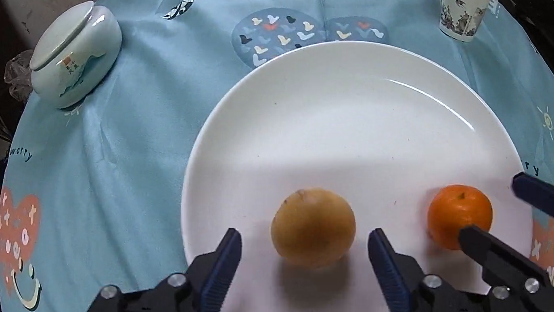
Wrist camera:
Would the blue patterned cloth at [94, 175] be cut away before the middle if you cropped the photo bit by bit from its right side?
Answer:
no
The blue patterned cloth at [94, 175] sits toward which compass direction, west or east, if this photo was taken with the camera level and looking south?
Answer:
east
